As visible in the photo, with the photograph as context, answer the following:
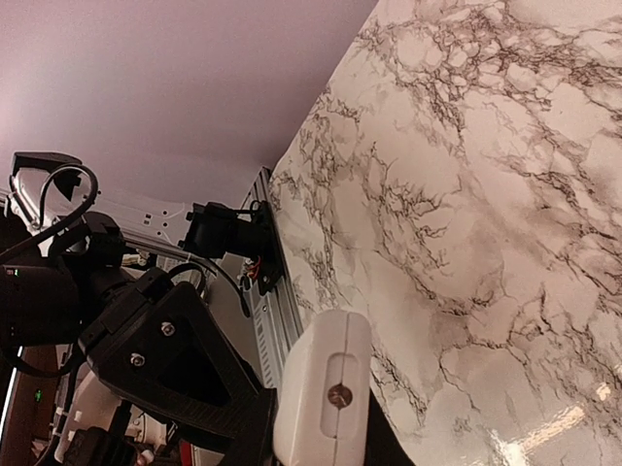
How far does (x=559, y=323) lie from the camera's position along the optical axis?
16.3 cm

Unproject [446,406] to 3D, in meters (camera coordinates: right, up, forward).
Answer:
(0.109, -0.134, 0.216)

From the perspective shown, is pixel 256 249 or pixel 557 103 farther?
pixel 256 249

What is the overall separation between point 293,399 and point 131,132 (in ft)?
2.30

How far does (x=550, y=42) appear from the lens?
7.94 inches

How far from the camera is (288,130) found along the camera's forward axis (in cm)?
69.1

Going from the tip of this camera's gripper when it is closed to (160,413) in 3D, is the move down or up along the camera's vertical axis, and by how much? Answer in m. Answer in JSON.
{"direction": "down", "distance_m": 0.024}

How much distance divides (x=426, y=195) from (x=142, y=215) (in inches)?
15.43

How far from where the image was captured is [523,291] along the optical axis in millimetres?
193

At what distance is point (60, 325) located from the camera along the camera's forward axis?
0.17m

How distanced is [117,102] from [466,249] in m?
0.66

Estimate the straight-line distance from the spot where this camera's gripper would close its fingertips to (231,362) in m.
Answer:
0.05

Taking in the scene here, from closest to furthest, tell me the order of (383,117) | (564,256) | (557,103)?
(564,256)
(557,103)
(383,117)

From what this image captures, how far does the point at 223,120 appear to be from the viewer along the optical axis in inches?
25.63

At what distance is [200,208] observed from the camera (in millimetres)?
512

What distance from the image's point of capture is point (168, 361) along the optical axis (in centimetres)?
13.6

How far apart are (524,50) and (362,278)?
28.2cm

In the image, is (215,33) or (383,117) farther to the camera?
(215,33)

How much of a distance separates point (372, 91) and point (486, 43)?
0.19 m

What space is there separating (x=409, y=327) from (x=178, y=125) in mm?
589

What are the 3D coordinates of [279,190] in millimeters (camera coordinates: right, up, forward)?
(-45, 74, 620)

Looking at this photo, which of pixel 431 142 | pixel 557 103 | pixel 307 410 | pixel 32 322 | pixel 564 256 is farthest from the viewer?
pixel 431 142

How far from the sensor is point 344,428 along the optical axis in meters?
0.06

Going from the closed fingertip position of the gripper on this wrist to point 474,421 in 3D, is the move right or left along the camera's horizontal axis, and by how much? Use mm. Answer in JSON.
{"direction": "right", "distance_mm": 120}

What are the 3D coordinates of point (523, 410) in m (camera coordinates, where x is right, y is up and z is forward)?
(0.143, -0.116, 0.163)

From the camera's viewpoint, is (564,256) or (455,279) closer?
(564,256)

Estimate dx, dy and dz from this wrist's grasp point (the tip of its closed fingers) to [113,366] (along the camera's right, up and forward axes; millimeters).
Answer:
(-86, -8, 29)
